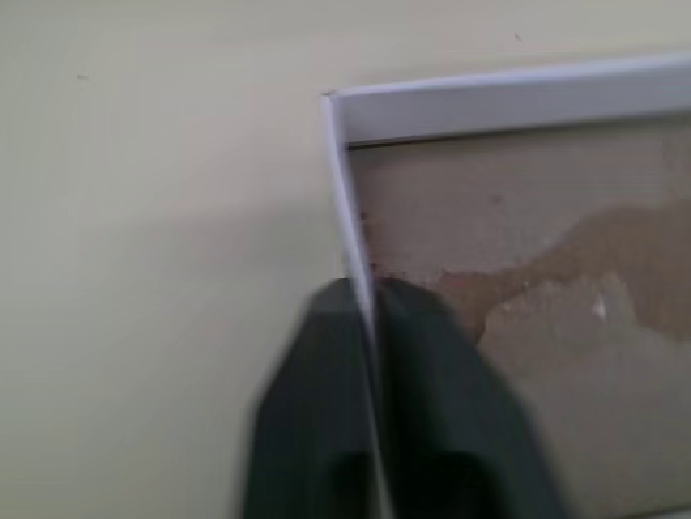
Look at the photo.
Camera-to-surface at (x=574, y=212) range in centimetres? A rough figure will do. About 12 centimetres from the camera.
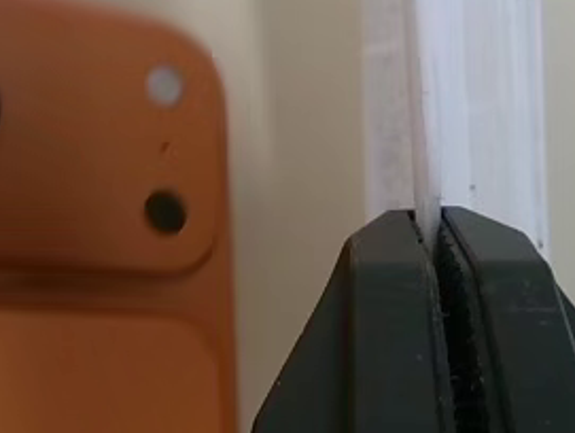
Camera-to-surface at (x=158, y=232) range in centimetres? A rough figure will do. About 13 centimetres from the camera.
